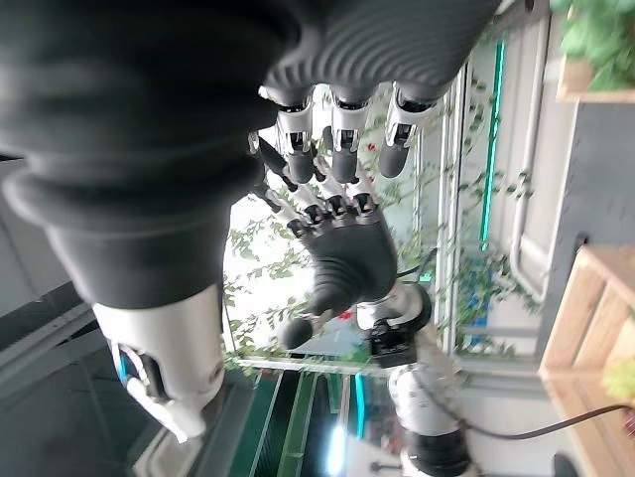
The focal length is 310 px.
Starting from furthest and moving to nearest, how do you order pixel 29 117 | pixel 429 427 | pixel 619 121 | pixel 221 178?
1. pixel 619 121
2. pixel 429 427
3. pixel 221 178
4. pixel 29 117

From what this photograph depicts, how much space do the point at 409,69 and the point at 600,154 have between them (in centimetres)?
79.9

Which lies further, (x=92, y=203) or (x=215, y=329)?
(x=215, y=329)

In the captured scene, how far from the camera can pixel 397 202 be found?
3.013 ft

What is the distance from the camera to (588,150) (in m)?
0.67

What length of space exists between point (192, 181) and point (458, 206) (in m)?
0.96

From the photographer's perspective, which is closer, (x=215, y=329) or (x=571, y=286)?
(x=215, y=329)

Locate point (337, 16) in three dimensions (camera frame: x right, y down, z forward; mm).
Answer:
(8, -52, 69)

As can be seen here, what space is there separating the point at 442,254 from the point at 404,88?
35.72 inches

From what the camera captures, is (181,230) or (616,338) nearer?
(181,230)

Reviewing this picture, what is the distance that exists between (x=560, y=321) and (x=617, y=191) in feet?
0.92

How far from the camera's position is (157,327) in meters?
0.09

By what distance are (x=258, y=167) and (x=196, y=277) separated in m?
0.04

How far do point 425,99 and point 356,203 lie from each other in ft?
0.46

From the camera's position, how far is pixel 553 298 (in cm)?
87.6

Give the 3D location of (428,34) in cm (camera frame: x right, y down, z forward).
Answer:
(3.0, -5.2, 7.4)

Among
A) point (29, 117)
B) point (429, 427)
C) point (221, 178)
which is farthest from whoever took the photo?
point (429, 427)

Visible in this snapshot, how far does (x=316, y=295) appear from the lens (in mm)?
247

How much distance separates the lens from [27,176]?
6.1 cm

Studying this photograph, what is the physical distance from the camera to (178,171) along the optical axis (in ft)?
0.21

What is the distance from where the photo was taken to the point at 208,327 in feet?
0.37

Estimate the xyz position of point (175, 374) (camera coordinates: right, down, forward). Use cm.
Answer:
(-4.7, 4.4, 11.5)

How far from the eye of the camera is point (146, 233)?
6.8 cm
